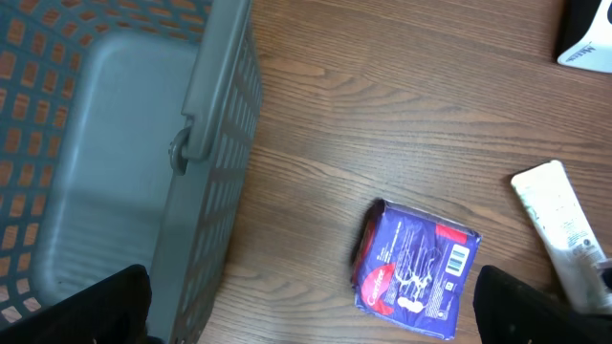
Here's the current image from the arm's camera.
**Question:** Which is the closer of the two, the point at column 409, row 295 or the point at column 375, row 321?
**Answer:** The point at column 409, row 295 is the nearer one.

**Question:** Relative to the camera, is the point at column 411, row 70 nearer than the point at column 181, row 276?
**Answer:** Nope

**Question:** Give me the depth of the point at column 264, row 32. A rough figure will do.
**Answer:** Estimated at 42 centimetres.

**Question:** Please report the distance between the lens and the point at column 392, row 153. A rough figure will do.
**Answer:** Its depth is about 41 centimetres.

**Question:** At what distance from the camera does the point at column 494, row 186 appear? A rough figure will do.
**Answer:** Close to 40 centimetres.

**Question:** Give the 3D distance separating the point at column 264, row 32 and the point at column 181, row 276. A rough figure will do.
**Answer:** 35 centimetres or so.

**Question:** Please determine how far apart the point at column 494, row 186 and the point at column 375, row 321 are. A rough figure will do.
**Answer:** Straight line: 24 centimetres.

